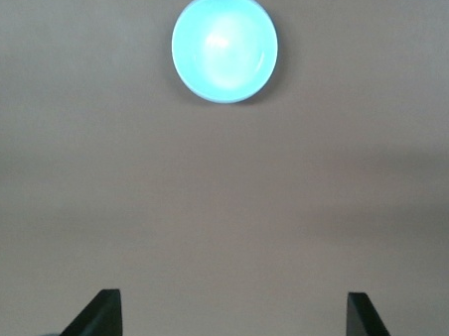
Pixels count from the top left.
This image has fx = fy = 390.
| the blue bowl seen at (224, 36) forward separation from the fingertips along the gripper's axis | 32.1 cm. |
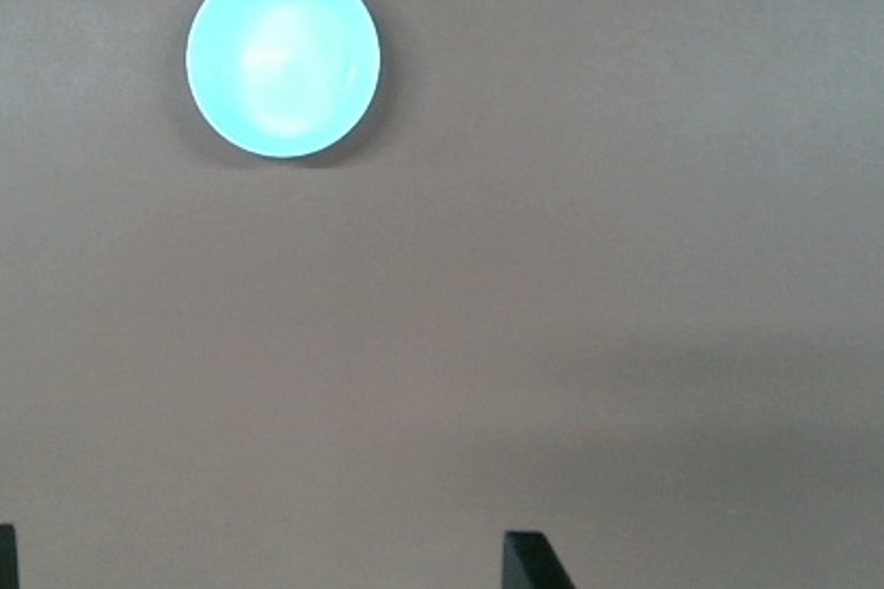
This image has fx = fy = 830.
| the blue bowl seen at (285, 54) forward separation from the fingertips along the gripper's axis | 40.1 cm. |
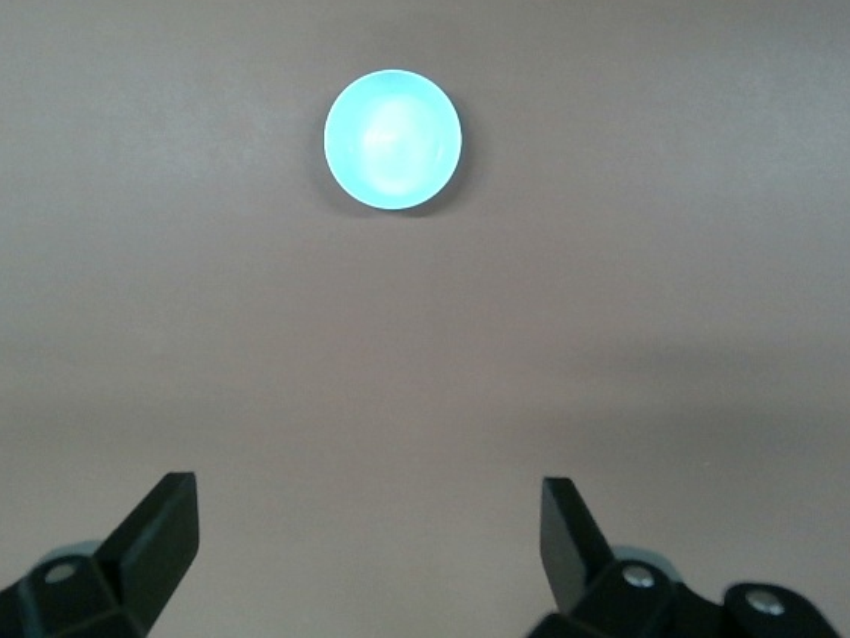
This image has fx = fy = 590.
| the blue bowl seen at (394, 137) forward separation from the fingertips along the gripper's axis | 40.1 cm. |
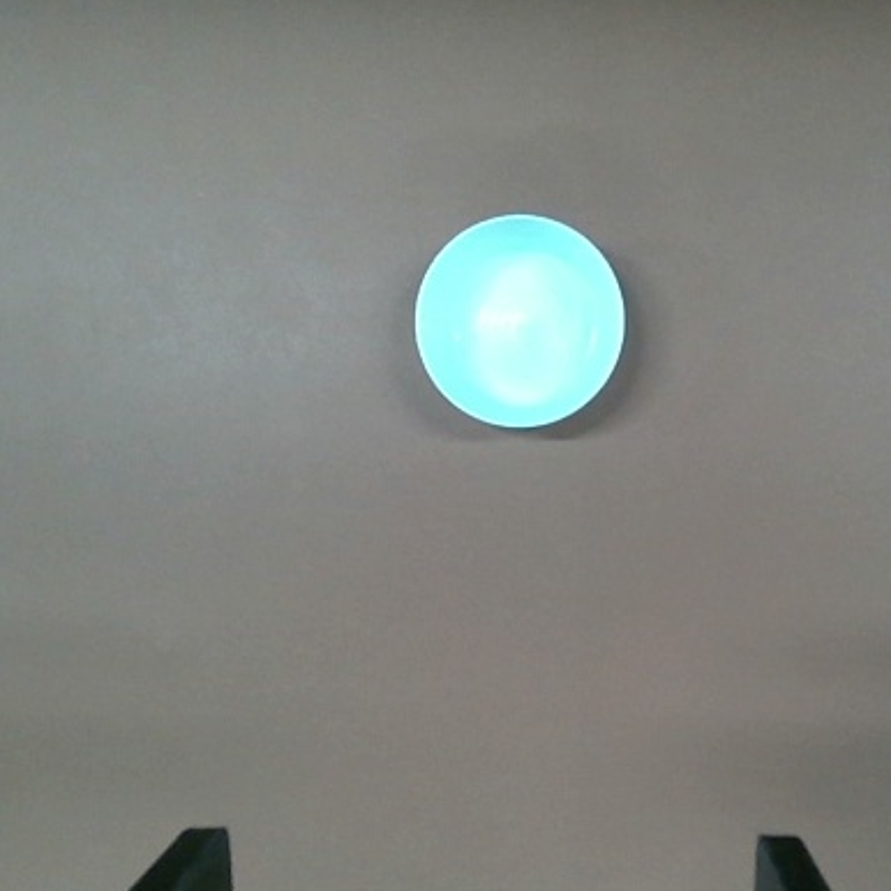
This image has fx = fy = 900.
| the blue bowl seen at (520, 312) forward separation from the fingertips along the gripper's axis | 40.1 cm. |
